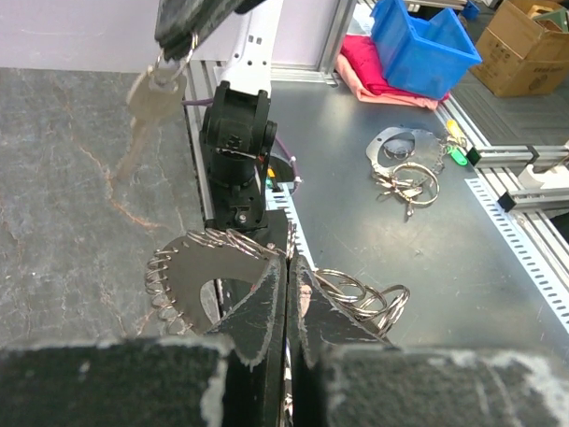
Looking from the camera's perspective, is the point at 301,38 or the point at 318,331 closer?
the point at 318,331

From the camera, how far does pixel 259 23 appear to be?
18.69 inches

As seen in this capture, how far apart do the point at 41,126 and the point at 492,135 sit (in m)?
2.410

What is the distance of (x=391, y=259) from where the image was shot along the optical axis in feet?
1.859

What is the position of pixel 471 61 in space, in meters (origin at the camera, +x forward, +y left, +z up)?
(0.756, -0.357, 0.290)

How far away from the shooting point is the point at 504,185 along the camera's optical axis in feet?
2.403

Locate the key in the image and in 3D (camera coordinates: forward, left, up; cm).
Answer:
(145, 97), at (15.1, 5.2, 4.3)

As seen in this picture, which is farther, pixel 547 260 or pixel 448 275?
pixel 547 260

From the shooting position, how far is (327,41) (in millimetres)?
798

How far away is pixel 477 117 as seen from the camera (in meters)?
2.471

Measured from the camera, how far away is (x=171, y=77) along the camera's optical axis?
15.0cm

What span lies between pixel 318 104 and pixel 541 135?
7.698ft

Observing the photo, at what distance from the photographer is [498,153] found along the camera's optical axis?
0.756 meters

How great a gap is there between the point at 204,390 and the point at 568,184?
93.1 centimetres

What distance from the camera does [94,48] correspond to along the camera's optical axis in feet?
2.304

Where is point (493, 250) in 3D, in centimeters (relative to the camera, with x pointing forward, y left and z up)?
(62.0, -32.7, -5.8)

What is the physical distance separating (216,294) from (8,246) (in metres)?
0.240

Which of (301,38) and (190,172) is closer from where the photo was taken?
(190,172)
